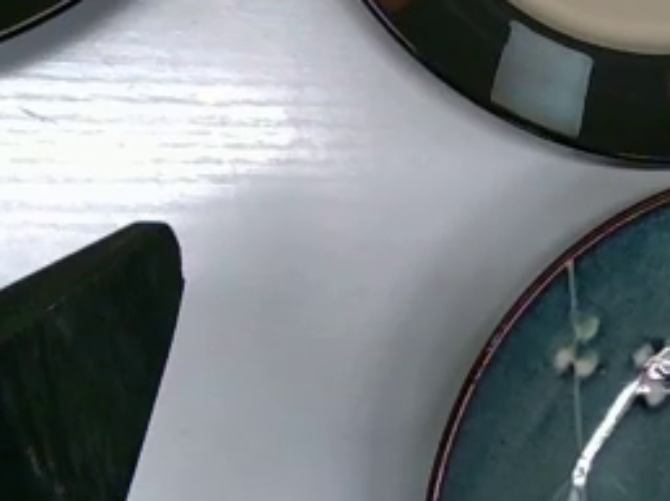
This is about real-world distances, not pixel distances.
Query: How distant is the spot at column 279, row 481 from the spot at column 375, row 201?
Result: around 8.2 cm
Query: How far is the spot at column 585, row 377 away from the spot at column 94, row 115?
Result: around 15.5 cm
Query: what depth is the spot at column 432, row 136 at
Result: around 29.3 cm
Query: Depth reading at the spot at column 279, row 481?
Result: around 29.5 cm
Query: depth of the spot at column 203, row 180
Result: around 28.9 cm
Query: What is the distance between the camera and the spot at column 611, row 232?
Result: around 27.9 cm
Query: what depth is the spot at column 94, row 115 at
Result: around 28.6 cm
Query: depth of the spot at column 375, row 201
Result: around 29.3 cm
